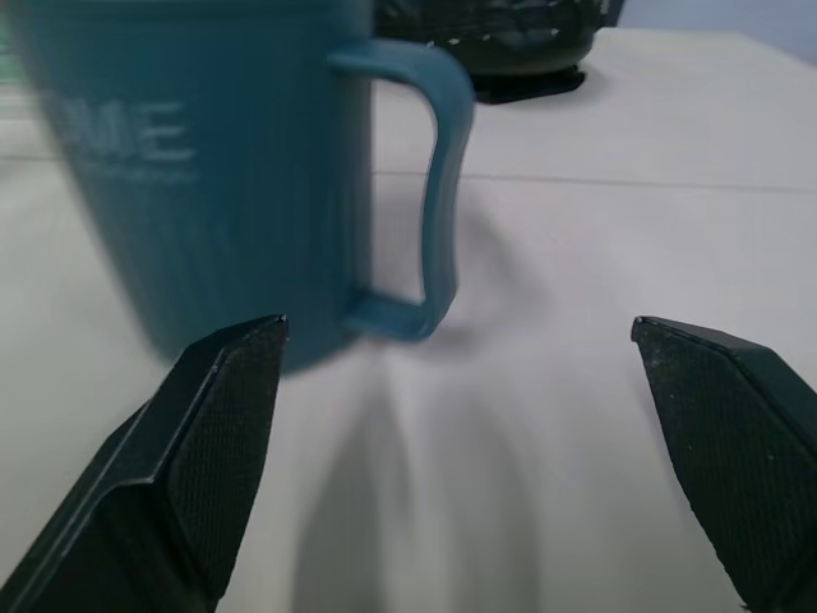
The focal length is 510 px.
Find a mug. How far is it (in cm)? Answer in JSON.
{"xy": [208, 120], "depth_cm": 9.9}
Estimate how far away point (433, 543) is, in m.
0.112
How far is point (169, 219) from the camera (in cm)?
11.3
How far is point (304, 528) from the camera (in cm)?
11.4
